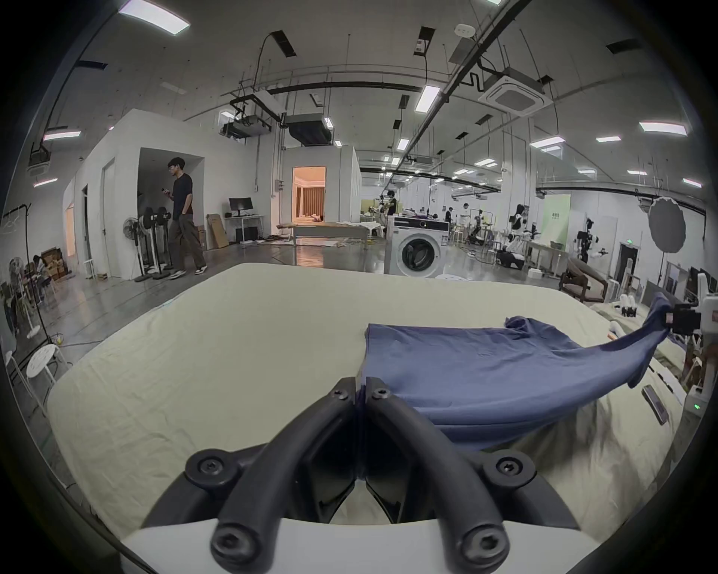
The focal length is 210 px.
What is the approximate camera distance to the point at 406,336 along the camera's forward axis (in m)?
0.483

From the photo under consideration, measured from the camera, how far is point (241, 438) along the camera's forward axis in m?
0.219

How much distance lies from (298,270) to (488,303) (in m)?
0.865

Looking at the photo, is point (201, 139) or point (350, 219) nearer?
point (201, 139)

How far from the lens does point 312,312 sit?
0.607 m

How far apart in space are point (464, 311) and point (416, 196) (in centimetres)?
761.7

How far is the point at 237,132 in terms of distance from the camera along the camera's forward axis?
14.287ft

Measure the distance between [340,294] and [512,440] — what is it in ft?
2.188

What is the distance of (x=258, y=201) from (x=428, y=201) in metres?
5.922

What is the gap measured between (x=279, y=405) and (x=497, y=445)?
1.016 ft

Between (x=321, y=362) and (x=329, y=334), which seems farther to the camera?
(x=329, y=334)

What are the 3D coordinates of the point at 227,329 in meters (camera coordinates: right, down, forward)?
(-0.341, 0.109, 0.473)

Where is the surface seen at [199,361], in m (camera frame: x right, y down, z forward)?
(-0.335, 0.156, 0.342)

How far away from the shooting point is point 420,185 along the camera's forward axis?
7064 millimetres

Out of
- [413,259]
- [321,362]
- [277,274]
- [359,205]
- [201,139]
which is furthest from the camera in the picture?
[359,205]

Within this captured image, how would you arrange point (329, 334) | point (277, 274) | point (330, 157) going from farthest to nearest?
point (330, 157), point (277, 274), point (329, 334)

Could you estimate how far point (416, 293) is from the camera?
0.809m

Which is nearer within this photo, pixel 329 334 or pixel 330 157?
pixel 329 334

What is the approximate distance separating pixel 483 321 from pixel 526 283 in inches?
147.50

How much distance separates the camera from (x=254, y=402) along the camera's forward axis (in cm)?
28.7

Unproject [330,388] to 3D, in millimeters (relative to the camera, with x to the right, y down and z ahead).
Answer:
(-51, 176, 342)

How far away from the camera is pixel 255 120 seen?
157.67 inches

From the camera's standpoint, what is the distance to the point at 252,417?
0.852 ft
